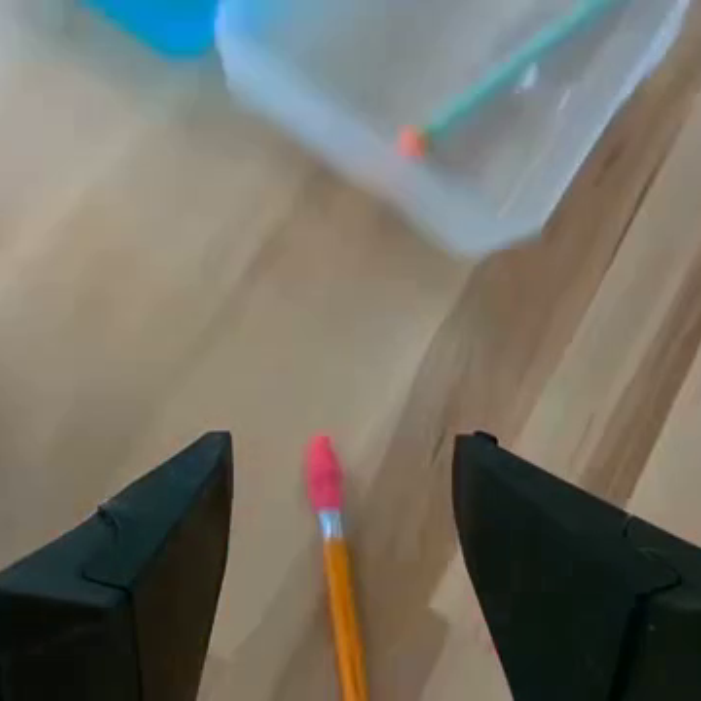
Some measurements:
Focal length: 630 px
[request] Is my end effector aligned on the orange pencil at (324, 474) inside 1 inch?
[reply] no
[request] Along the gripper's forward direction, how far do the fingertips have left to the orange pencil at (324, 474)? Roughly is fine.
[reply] approximately 4 inches
